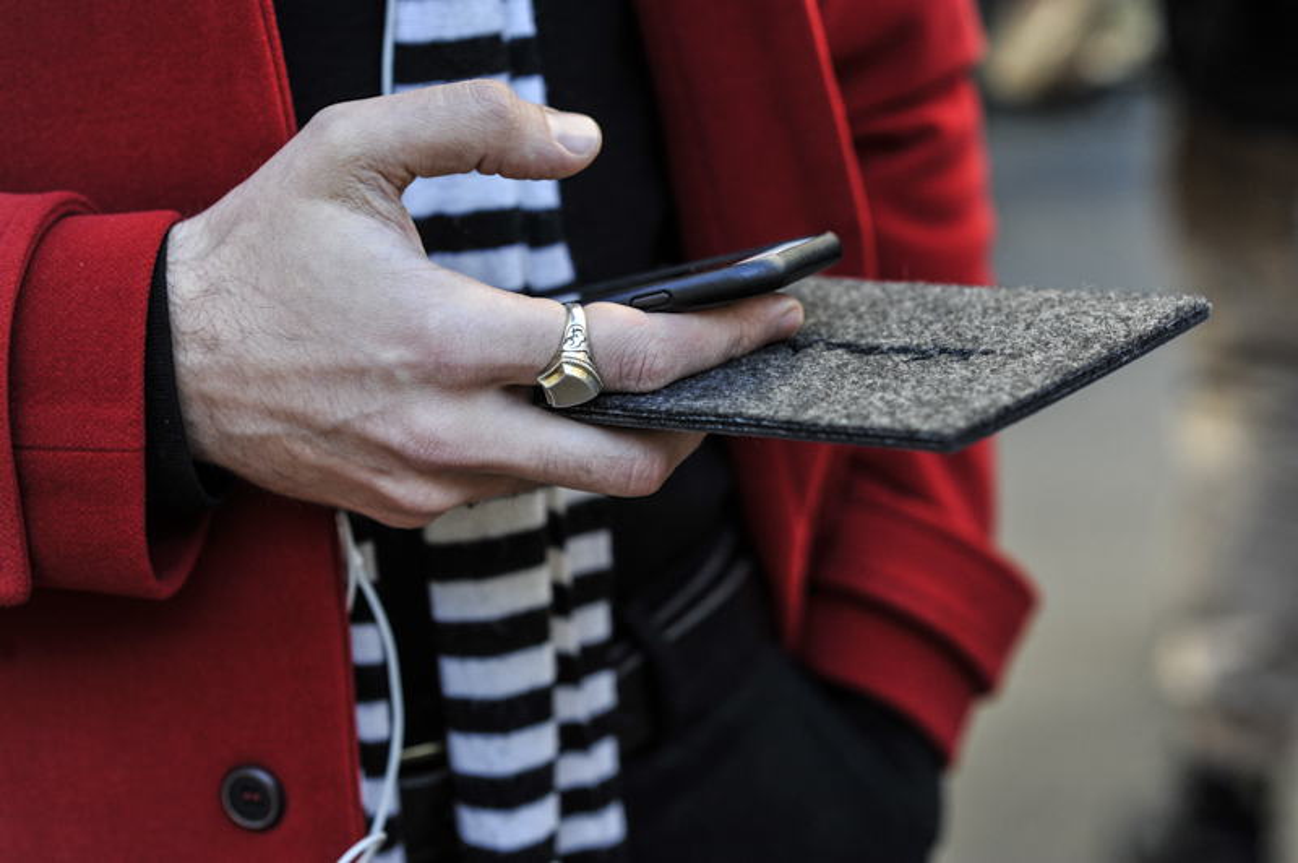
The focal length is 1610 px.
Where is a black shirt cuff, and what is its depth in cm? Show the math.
Position in the image: (167, 422)
Opposite edges: (164, 237), (184, 513)
Apparent size = sqrt((184 - 164)^2 + (513 - 237)^2) = 277 px
Actual size: about 7.5 cm
Distance from the camera = focal length * actual size / apparent size = 1610 * 7.5 / 277 = 43.6 cm
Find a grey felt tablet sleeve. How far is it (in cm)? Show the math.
Position in the image: (909, 365)
Opposite edges: (568, 414), (1206, 317)
Apparent size = sqrt((1206 - 568)^2 + (414 - 317)^2) = 645 px
Actual size: about 16.2 cm
Distance from the camera = focal length * actual size / apparent size = 1610 * 16.2 / 645 = 40.4 cm
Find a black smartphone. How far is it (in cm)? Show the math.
Position in the image: (719, 278)
Opposite edges: (583, 300), (839, 252)
Apparent size = sqrt((839 - 583)^2 + (300 - 252)^2) = 260 px
Actual size: about 6.9 cm
Distance from the camera = focal length * actual size / apparent size = 1610 * 6.9 / 260 = 42.7 cm
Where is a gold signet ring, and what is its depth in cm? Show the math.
Position in the image: (571, 365)
Opposite edges: (567, 406), (578, 305)
Apparent size = sqrt((578 - 567)^2 + (406 - 305)^2) = 102 px
Actual size: about 2.6 cm
Distance from the camera = focal length * actual size / apparent size = 1610 * 2.6 / 102 = 41.0 cm
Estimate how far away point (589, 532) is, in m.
0.522
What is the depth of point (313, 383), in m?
0.430
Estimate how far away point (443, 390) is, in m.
0.427
